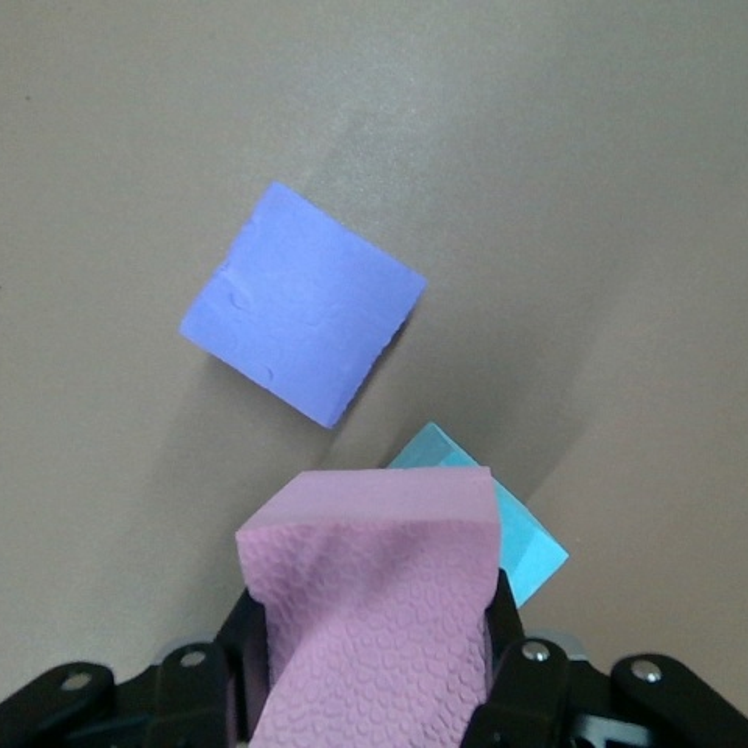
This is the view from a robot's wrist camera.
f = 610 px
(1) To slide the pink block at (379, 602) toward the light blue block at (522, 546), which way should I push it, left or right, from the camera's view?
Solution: right
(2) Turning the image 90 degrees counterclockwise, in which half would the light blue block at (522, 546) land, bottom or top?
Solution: top
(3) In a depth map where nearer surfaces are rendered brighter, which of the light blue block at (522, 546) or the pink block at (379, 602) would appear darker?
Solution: the light blue block
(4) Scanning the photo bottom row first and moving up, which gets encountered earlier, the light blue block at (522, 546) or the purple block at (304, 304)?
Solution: the light blue block
